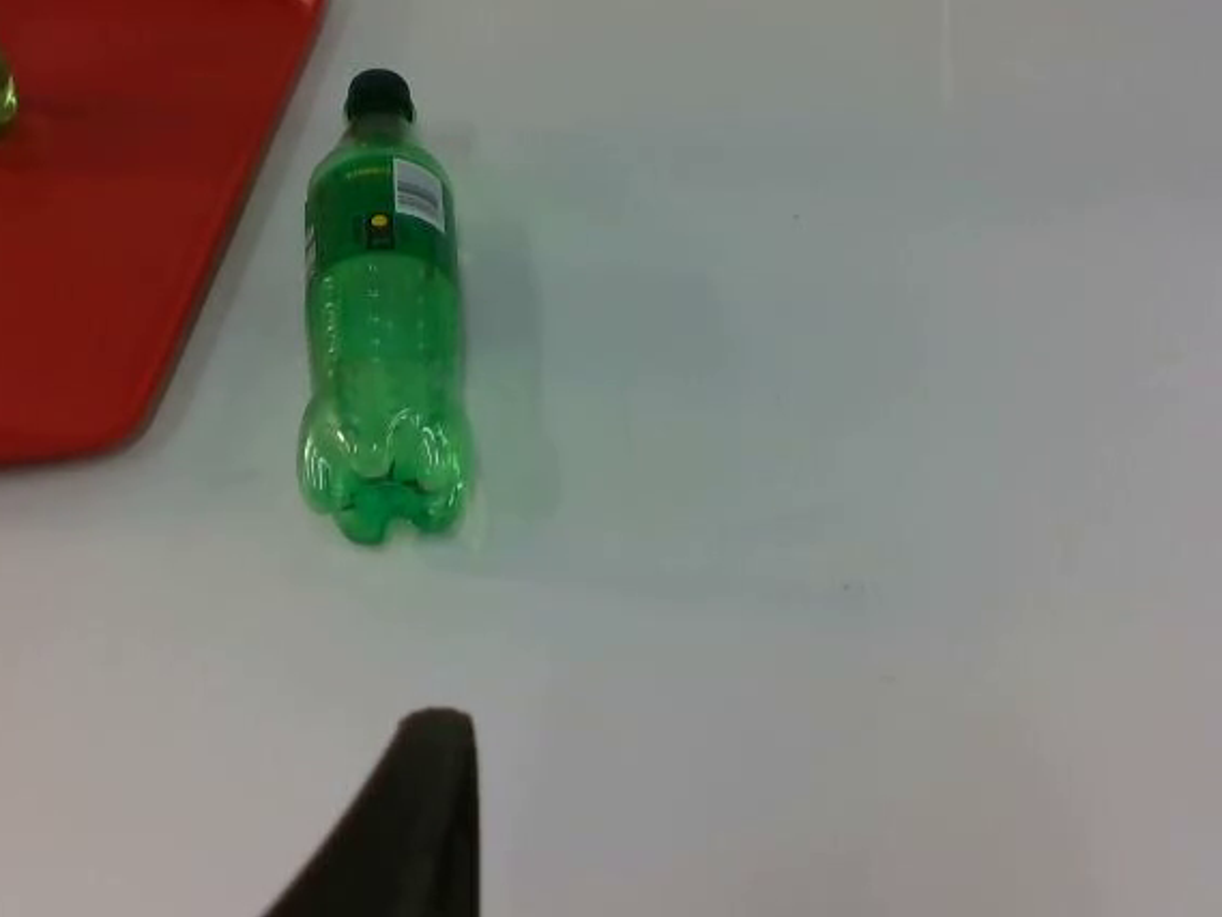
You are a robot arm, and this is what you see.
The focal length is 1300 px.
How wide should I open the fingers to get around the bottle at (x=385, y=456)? Something like 5.8 cm.
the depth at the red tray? Around 57.3 cm.
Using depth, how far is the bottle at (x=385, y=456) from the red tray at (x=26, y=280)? It's about 21.4 cm.
